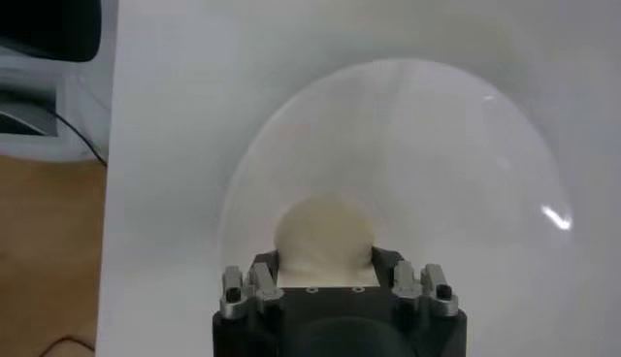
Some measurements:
<question>Of the bun at x=323, y=238 and point x=345, y=333, which one is farther from the camera?</question>
<answer>the bun at x=323, y=238</answer>
<question>What distance separates the plate at x=467, y=174 from the camera, in inches? Round it.</question>
<answer>approx. 12 inches</answer>
<question>Quick one: point x=79, y=141 or point x=379, y=171, which is farther out from the camera?</question>
<answer>point x=79, y=141</answer>
<question>Work out how far point x=141, y=197 is from the camera's viewpoint. Answer in inches. Round it.</question>
<answer>approx. 10 inches</answer>
<question>What's the straight distance from point x=345, y=333 over to point x=141, y=197, in inches? Round it.</question>
<answer>approx. 8 inches</answer>
